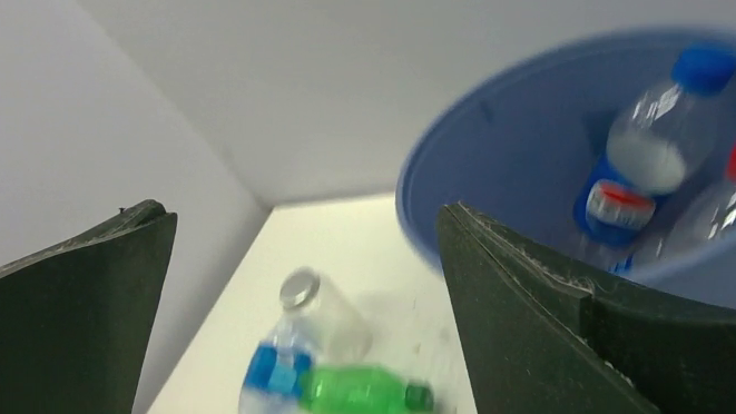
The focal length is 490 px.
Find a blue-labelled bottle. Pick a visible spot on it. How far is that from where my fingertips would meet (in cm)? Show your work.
Where the fingertips would meet: at (304, 210), depth ≈ 14.9 cm
Blue-labelled bottle: at (663, 134), depth ≈ 34.1 cm
Forward = object depth - fingertip depth = 34.1 - 14.9 = 19.2 cm
Right of the fingertips ≈ 25.2 cm
Down from the fingertips ≈ -3.0 cm
Straight-line distance = √(forward² + right² + down²) = √(19.2² + 25.2² + (-3.0)²) = 31.8 cm
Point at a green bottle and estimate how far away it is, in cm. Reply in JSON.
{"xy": [345, 391], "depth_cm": 53.3}
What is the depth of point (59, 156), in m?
0.787
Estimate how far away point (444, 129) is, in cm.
41.5
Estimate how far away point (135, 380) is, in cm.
12.0
